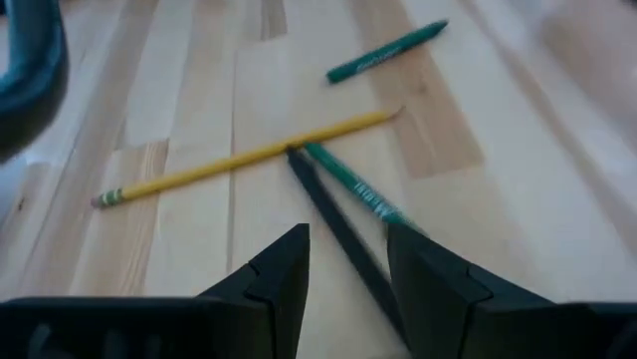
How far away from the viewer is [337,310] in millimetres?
137

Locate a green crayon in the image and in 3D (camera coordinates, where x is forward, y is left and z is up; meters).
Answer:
(354, 184), at (0.164, -0.017, -0.001)

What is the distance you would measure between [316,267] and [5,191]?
0.217 metres

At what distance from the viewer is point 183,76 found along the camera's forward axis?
0.257 meters

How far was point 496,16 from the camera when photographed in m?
0.222

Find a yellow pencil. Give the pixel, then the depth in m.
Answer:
[249,155], 0.189 m

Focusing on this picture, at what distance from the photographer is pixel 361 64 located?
0.212 metres

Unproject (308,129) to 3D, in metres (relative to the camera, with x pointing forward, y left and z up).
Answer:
(0.198, 0.008, 0.033)

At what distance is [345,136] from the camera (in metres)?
0.189

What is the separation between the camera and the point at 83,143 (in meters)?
0.235

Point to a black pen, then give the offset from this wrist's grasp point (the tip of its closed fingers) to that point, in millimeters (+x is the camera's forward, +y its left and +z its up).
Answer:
(338,229), offset (44, 1, -3)

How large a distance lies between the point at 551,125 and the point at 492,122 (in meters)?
0.028

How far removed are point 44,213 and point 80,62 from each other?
17.9 cm

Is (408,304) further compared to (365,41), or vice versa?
(365,41)

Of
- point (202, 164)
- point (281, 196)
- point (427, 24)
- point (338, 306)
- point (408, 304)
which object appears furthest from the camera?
point (427, 24)

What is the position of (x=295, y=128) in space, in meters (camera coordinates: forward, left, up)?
(0.200, 0.016, 0.034)

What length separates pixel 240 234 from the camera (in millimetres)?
167

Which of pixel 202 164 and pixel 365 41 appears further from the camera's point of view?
pixel 365 41

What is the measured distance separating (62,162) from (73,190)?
0.035 m

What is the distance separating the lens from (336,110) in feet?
0.661
